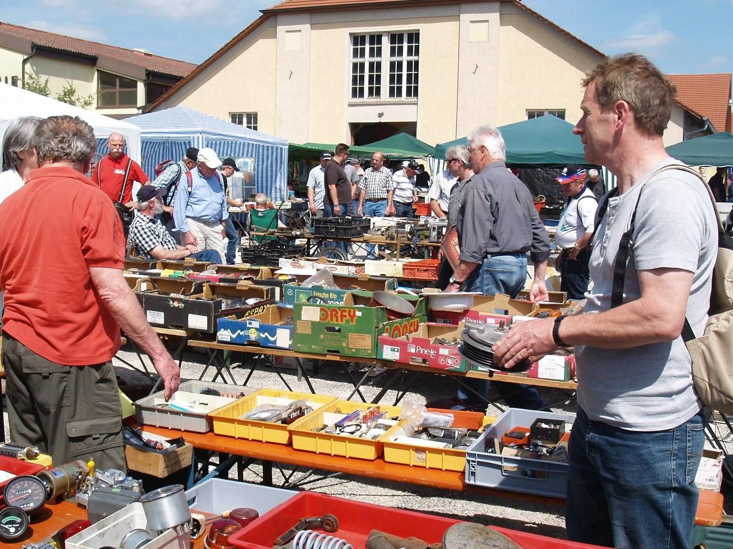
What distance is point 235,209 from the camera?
44.8 feet

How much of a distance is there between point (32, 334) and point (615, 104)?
2326 mm

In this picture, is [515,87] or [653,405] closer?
[653,405]

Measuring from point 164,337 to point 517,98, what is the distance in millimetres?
19021

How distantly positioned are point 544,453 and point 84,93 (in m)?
34.3

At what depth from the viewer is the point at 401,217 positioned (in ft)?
48.9

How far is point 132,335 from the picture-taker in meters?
2.93

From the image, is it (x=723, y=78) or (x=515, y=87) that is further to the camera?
(x=723, y=78)

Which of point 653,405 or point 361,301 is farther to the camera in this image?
point 361,301

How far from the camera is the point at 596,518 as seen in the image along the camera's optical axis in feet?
7.11

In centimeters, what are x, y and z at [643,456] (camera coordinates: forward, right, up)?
(193, 75, -49)

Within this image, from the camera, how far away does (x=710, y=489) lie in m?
2.96

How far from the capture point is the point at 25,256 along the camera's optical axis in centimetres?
288

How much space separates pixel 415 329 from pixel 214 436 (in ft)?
6.20

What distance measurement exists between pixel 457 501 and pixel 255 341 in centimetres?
168

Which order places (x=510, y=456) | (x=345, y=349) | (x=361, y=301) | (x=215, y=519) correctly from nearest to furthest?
(x=215, y=519), (x=510, y=456), (x=345, y=349), (x=361, y=301)

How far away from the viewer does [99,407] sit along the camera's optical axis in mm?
2948

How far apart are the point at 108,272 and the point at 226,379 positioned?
4110mm

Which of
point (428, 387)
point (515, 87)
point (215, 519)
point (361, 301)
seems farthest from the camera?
point (515, 87)

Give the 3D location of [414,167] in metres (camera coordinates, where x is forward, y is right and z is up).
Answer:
(20.87, 1.39, 3.10)

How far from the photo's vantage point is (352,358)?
180 inches

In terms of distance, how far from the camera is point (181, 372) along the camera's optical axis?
282 inches

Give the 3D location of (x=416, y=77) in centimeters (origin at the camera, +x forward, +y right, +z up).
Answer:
(2529, 177, 694)
